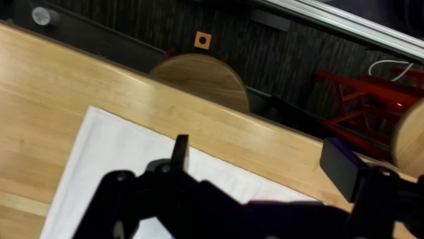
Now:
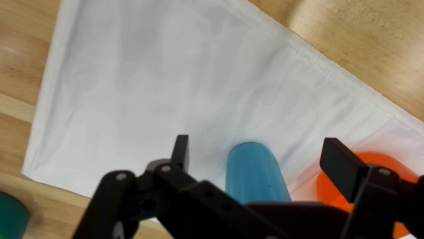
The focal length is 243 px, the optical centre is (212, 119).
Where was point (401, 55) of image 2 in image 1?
[250, 150]
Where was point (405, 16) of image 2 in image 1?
[244, 133]
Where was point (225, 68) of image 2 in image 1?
hidden
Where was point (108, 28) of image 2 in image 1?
[96, 156]
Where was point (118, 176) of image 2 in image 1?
on the gripper
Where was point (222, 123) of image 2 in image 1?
hidden
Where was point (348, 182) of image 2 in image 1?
on the gripper
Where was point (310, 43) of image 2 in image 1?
[203, 151]
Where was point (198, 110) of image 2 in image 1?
hidden
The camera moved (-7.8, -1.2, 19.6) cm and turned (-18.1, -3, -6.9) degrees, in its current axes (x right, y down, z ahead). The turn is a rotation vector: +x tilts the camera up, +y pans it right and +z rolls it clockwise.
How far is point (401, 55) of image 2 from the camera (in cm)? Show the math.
In image 1: (250, 150)
Lens distortion: small
Corrected for the turn = (250, 150) rotated by (18.1, 3, 6.9) degrees = (264, 78)
Parallax in x = 264 - 401 = -137 px
Pixels from centre = 264 - 212 = 52 px
Depth = (focal length * move right - pixels from centre * move ahead) / parallax = (243 * (-7.8) - 52 * 19.6) / (-137) = (-1895.4 - 1019.2) / (-137) = -2914.6 / (-137) = 21.3 cm
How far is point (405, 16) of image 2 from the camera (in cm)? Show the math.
In image 1: (244, 133)
Lens distortion: small
Corrected for the turn = (244, 133) rotated by (18.1, 3, 6.9) degrees = (261, 60)
Parallax in x = 261 - 405 = -144 px
Pixels from centre = 261 - 212 = 49 px
Depth = (focal length * move right - pixels from centre * move ahead) / parallax = (243 * (-7.8) - 49 * 19.6) / (-144) = (-1895.4 - 960.4) / (-144) = -2855.8 / (-144) = 19.8 cm
